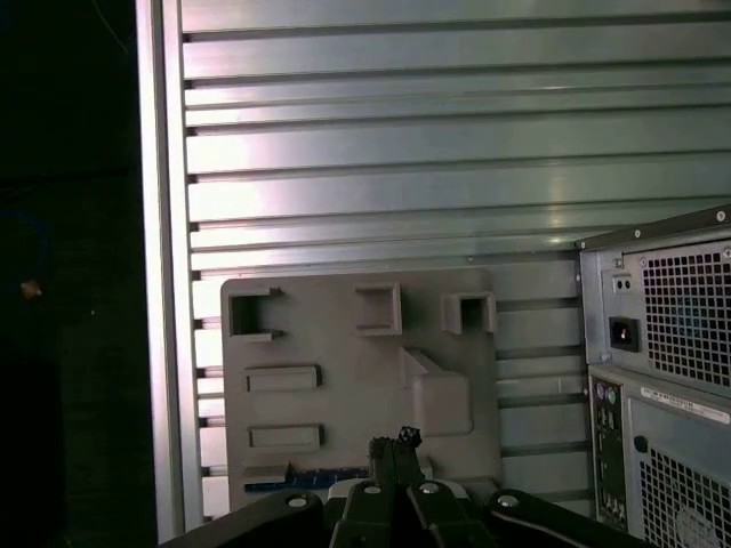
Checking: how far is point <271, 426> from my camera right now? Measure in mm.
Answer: From where the picture was taken, point <271, 426> is about 357 mm away.
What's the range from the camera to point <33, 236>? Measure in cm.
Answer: The distance from the camera to point <33, 236> is 118.9 cm.
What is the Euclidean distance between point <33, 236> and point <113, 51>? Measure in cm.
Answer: The estimated distance from point <113, 51> to point <33, 236> is 54.0 cm.
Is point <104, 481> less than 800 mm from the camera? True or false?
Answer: False
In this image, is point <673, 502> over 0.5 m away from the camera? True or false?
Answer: False
